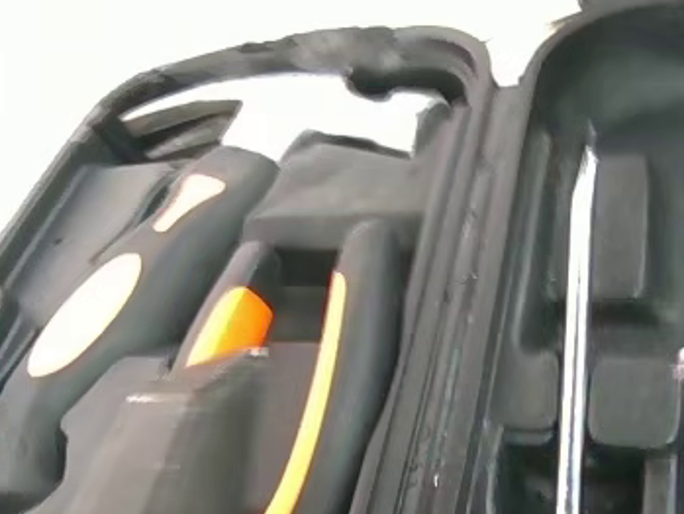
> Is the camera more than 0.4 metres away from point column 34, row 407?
no
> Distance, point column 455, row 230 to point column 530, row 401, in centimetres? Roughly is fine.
Just about 5 centimetres.
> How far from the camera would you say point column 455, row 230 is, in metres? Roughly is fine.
It's 0.17 metres away.
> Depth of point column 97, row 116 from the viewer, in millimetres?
Roughly 255 millimetres.
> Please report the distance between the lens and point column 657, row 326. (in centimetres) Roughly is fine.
Depth: 16 centimetres.
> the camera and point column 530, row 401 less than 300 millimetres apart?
yes
